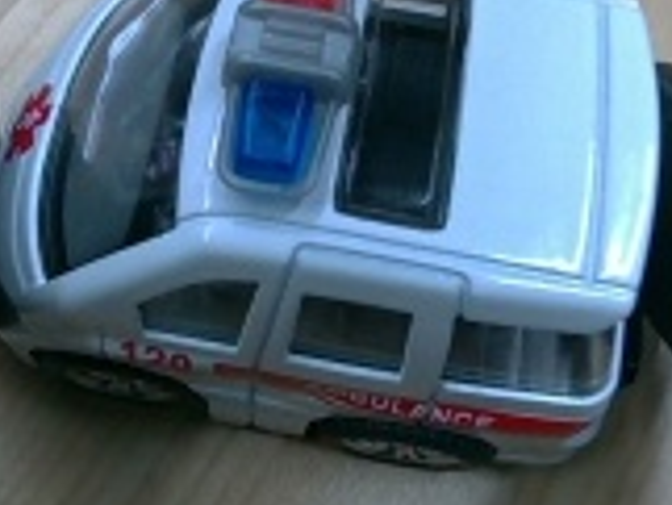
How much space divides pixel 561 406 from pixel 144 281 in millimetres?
38

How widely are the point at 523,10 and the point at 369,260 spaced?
0.103ft

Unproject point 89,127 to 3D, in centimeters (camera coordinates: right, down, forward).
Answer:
(-2.4, -1.2, 8.6)

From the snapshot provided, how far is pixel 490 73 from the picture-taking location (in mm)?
86

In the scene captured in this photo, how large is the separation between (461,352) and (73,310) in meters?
0.035

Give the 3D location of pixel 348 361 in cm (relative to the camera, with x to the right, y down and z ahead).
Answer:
(0.1, 1.0, 8.3)

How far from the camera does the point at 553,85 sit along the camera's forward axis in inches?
3.39

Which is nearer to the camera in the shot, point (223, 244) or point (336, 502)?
point (223, 244)

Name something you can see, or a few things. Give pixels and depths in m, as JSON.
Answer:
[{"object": "toy ambulance", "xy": [352, 210], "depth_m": 0.080}]

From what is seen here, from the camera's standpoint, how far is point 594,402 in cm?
8.3

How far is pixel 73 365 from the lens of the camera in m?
0.088

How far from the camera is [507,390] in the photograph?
83 millimetres

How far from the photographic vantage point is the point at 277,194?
0.256 feet

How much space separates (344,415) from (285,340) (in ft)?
0.035

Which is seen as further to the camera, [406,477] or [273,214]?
[406,477]

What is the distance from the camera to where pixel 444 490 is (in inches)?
3.92

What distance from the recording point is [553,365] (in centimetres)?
8.4
